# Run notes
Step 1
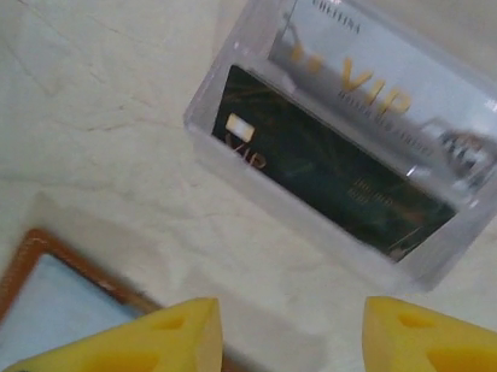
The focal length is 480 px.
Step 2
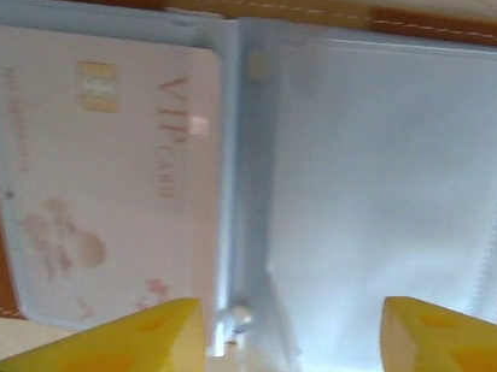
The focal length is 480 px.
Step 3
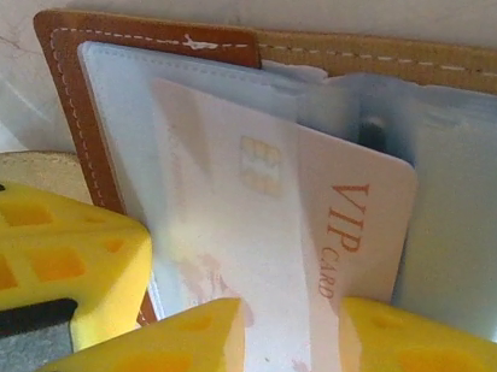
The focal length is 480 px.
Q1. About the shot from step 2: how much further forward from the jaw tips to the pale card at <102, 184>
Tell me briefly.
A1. Approx. 29 millimeters.

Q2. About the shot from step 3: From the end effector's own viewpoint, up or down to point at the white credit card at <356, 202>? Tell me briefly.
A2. Direction: up.

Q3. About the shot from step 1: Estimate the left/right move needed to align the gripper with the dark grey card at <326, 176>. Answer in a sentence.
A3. I'd say 13 millimeters to the right.

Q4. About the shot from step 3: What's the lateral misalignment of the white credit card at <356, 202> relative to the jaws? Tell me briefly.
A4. Should be 11 millimeters to the right.

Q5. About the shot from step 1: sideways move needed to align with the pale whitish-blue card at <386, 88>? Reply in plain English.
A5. Roughly 32 millimeters to the right for the pale whitish-blue card at <386, 88>.

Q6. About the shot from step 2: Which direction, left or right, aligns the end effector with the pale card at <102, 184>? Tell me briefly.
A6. Left, I think.

